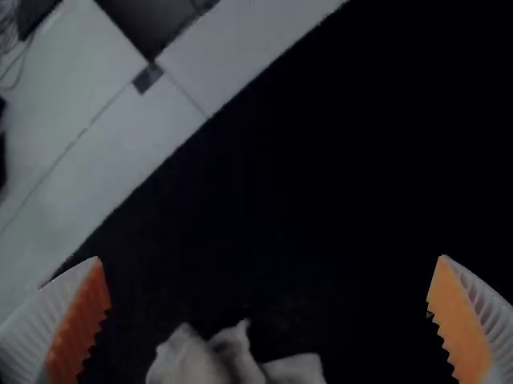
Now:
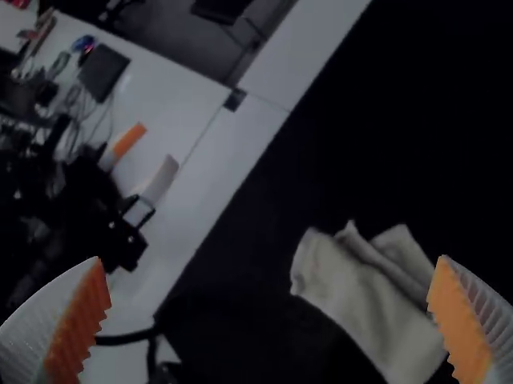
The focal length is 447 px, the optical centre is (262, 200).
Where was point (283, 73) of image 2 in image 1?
[216, 60]
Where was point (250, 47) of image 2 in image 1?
[203, 8]
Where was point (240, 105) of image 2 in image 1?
[151, 86]
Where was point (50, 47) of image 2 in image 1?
out of view
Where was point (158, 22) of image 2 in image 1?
out of view
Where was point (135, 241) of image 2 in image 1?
out of view
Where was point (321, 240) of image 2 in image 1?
[195, 349]
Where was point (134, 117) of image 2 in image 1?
[43, 67]
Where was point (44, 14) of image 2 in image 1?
out of view
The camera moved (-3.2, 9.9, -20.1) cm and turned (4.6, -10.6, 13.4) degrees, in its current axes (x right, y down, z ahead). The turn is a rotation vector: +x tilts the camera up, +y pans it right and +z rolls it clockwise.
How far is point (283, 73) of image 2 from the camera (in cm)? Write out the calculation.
Match in image 1: (216, 60)
Lens distortion: too large to triangulate
Depth ~ 79.6 cm
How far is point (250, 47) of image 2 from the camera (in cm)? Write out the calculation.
Match in image 1: (203, 8)
Lens distortion: too large to triangulate
Depth ~ 220.1 cm
